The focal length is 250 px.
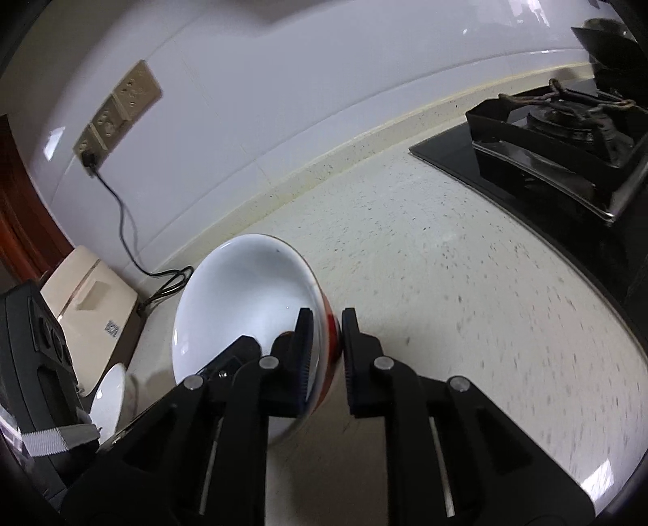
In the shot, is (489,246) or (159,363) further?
(159,363)

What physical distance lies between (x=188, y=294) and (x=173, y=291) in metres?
0.330

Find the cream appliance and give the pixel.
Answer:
[89,300]

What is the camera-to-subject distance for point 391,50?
0.294 meters

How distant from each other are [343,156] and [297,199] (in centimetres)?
10.6

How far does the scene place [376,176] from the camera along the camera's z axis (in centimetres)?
33.0

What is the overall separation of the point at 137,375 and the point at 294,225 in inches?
13.78

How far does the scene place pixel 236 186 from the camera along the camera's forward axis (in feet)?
1.311

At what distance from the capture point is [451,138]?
29.4cm

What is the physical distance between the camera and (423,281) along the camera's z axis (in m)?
0.173

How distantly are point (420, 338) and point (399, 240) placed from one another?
3.94 inches

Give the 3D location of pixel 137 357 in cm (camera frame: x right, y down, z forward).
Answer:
(-32.9, 17.8, 30.9)

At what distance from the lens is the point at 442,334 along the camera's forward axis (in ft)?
0.448

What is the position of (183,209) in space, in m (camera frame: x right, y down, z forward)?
(-0.269, -0.085, 0.404)

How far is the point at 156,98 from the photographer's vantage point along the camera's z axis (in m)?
0.276

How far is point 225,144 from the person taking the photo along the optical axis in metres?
0.355

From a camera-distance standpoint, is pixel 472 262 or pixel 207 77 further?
pixel 207 77
